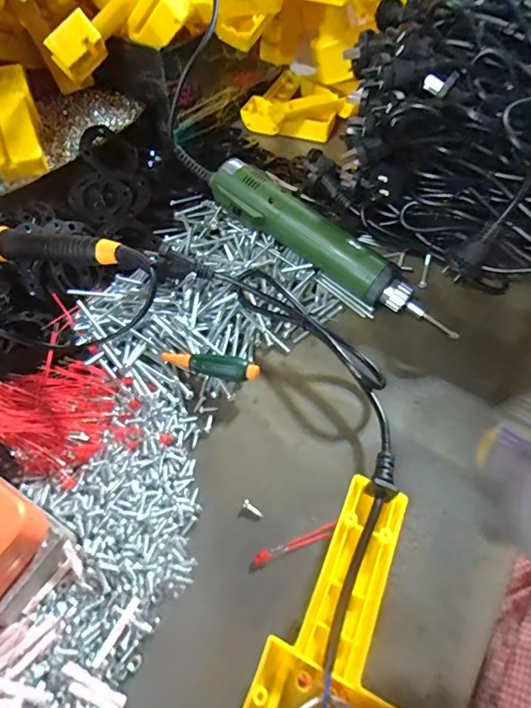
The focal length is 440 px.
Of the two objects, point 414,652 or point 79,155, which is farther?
point 79,155

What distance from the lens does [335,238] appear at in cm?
37.1

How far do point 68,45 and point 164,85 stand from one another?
106 millimetres

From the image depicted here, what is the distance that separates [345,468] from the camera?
0.980 ft

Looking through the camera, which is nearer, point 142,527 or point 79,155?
point 142,527

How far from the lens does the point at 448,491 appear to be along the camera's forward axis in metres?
0.291

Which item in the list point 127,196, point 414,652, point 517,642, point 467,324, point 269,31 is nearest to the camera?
point 414,652

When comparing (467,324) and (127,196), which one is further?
(127,196)

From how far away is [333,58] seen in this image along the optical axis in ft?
1.633

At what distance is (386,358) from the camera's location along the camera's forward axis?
0.354 meters

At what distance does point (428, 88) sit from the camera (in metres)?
0.371

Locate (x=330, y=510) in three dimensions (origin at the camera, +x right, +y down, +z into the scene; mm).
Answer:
(42, 99, 285)

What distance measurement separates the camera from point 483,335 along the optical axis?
1.197ft

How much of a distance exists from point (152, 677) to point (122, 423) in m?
0.144

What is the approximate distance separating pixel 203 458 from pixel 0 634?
0.459 feet

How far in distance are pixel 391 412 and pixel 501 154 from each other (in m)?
0.231

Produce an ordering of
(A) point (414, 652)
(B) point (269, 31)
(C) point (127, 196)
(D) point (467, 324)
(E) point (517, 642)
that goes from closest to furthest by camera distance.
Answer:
(A) point (414, 652) → (E) point (517, 642) → (D) point (467, 324) → (C) point (127, 196) → (B) point (269, 31)

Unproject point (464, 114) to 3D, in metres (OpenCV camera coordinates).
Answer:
(0.161, -0.194, 0.345)

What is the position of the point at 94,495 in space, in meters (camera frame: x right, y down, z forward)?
(-0.108, 0.088, 0.280)

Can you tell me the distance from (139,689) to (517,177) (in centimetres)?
43.0

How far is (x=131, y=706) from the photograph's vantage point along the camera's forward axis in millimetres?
228

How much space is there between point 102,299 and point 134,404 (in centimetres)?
10.6

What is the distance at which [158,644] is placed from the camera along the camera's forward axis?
0.245 metres
